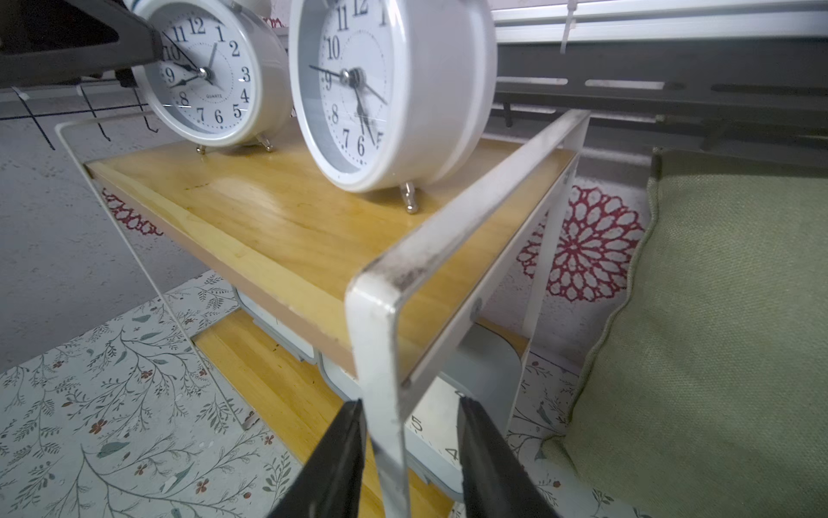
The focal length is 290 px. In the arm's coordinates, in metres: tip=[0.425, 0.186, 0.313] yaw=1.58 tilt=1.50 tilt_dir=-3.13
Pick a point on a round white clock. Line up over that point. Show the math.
Round white clock: pixel (395, 63)
Going straight down, the gripper lands at: (412, 418)
Gap right in the picture ≈ -0.004 m
Gap up in the picture ≈ 0.047 m
Picture right, in the arm's axes = (cos(yaw), sin(yaw)) = (cos(1.58), sin(1.58)) = (-0.009, 1.000)
Picture up, in the arm's axes = (-sin(yaw), cos(yaw)) = (-1.000, -0.009)
Move = gap right · picture right + gap up · picture up = -0.004 · (-0.009, 1.000) + 0.047 · (-1.000, -0.009) = (-0.047, -0.004) m
Goal = tip + move = (0.425, 0.186) + (-0.047, -0.004) = (0.378, 0.182) m
Distance to move = √((-0.047)² + (-0.004)²) = 0.047 m
Already lined up (within 0.02 m)? 0.047 ≥ 0.02, so no
